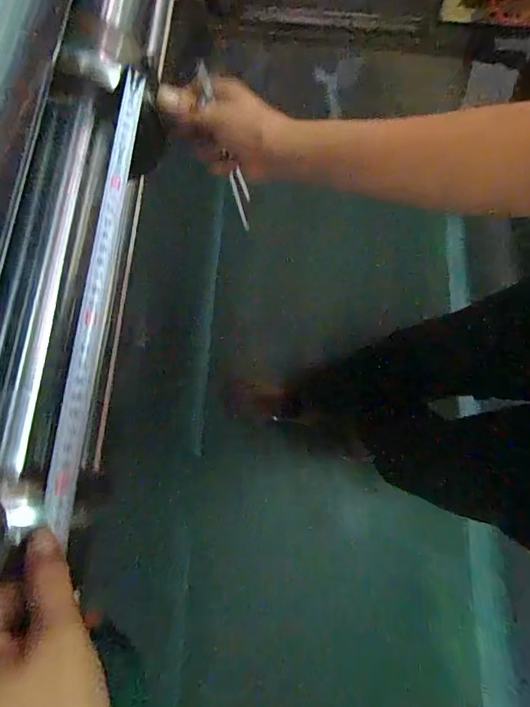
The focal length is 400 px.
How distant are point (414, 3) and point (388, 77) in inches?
8.02

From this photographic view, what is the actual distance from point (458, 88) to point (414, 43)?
0.213m

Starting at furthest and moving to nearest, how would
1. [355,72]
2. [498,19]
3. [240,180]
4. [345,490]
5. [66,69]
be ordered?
[355,72] → [498,19] → [345,490] → [240,180] → [66,69]

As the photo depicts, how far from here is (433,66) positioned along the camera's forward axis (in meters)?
1.298

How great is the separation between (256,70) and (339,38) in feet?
0.956

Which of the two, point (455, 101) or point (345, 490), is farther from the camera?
point (455, 101)

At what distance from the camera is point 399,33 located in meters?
1.251

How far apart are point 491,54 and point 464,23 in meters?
0.130

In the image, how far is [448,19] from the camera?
3.958 feet

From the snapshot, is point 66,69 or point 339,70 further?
point 339,70

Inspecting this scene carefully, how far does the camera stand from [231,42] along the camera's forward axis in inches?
48.65

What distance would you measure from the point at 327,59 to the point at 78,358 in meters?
1.506

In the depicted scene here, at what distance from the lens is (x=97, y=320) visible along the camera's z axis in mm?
259

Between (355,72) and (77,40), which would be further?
(355,72)

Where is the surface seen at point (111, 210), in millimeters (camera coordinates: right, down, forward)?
(-110, -101, 268)

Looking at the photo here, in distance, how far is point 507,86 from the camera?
51.24 inches

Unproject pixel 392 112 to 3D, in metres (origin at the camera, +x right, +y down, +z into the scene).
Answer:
(0.453, -0.878, 1.414)

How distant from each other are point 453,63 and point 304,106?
0.508 m

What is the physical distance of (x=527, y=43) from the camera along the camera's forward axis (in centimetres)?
120.5

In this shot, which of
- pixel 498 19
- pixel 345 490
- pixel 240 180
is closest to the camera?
pixel 240 180

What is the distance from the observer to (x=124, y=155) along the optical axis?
0.907ft

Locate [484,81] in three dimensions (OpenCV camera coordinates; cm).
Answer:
(71.6, -90.4, 130.3)

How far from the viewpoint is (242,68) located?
1.321 m
